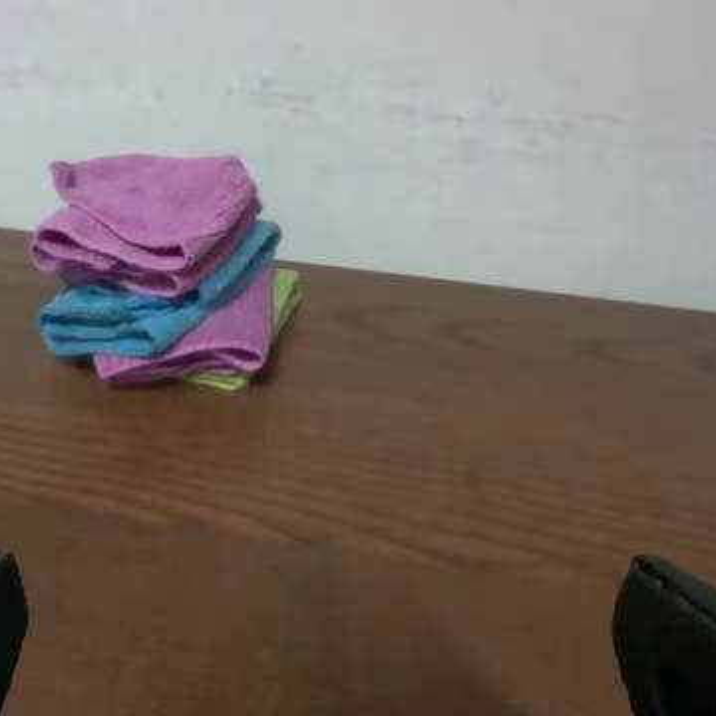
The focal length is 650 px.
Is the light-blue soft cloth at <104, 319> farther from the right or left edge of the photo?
Right.
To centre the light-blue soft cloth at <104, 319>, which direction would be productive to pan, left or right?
Left.
